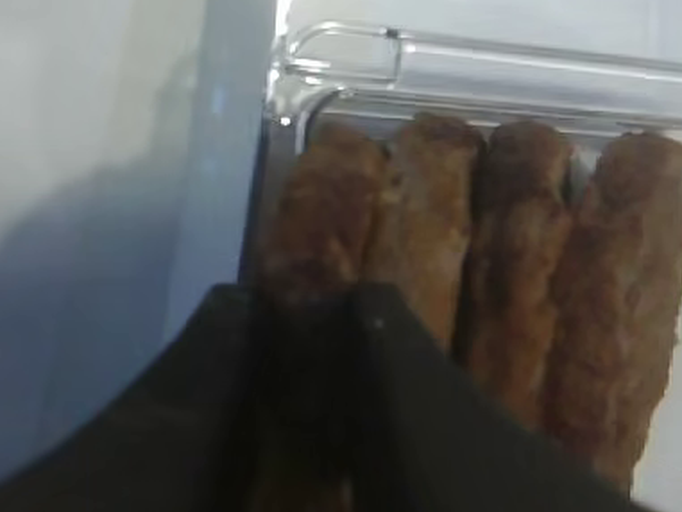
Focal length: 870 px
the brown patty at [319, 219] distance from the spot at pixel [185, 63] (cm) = 7.9
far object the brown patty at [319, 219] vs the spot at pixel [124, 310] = spot at pixel [124, 310]
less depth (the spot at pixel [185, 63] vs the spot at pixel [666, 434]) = spot at pixel [185, 63]
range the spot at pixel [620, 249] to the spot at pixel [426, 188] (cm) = 4.6
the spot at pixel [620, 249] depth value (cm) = 16.9
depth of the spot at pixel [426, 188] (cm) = 14.7
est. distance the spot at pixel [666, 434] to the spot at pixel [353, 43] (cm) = 15.5
